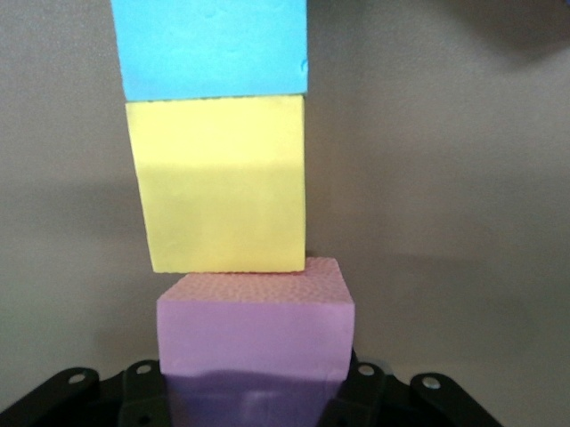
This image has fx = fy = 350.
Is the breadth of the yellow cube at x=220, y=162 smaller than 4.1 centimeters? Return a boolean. false
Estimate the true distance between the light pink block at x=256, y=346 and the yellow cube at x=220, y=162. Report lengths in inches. 2.5
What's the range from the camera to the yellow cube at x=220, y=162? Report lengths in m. 0.122
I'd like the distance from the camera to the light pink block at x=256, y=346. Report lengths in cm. 10.3
